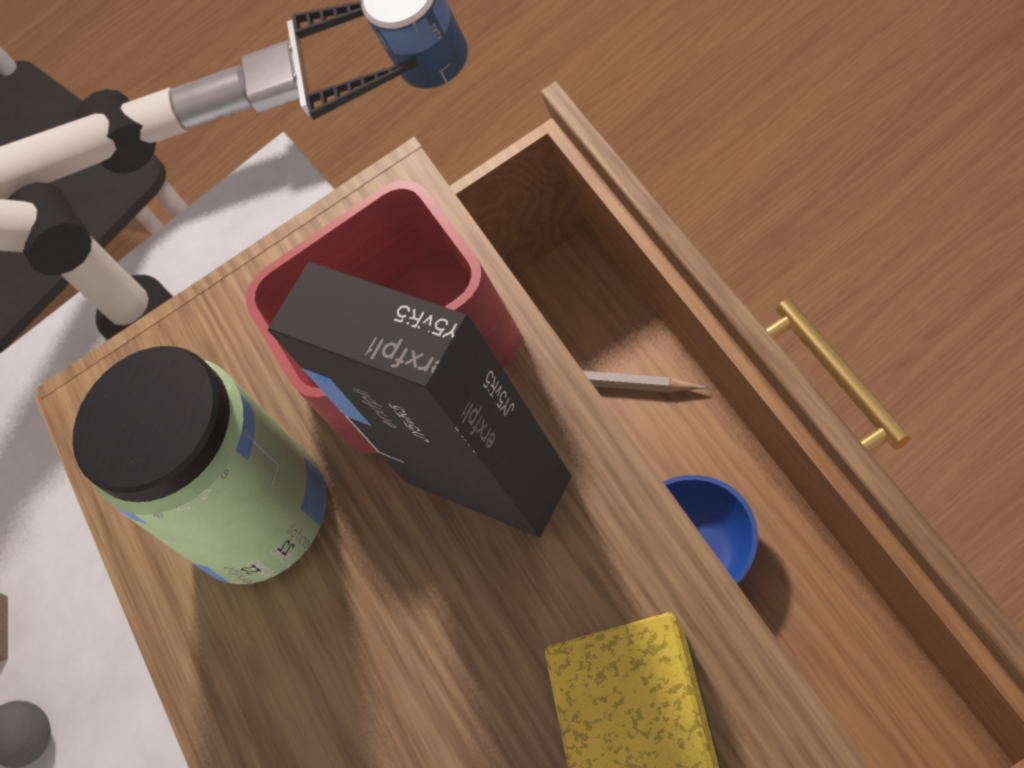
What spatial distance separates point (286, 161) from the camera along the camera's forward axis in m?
1.468

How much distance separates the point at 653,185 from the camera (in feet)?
7.543

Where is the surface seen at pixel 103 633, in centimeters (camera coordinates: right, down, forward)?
(-36.9, 22.6, 126.9)

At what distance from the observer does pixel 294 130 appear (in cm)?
259.2

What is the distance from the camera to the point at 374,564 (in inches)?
28.17

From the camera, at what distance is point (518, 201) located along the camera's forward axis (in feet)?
2.924

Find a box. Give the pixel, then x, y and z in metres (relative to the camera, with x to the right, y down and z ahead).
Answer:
(423, 395), at (-0.036, 0.005, 0.566)

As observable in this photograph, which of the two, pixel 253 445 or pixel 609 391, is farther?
pixel 609 391

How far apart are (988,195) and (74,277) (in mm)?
1395

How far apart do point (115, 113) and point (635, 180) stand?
0.762 m

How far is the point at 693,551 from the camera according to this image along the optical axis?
0.668 m

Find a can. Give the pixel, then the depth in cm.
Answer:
[419,38], 131.4 cm

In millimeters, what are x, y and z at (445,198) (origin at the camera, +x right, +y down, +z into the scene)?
(-38, -107, 811)

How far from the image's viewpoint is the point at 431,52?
133.7 cm

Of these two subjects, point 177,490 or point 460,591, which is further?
point 460,591

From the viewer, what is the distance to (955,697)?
739 mm

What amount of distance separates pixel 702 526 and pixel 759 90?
163.5cm

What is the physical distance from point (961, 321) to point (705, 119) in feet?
1.853

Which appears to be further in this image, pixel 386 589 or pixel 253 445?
pixel 386 589
